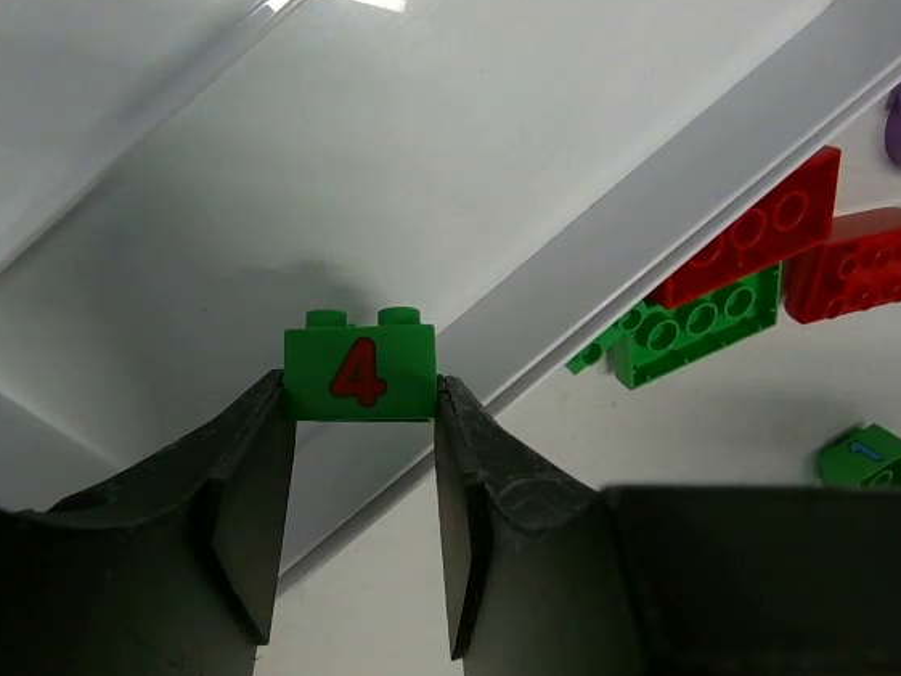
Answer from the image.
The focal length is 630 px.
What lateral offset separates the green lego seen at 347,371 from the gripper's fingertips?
0.003 m left
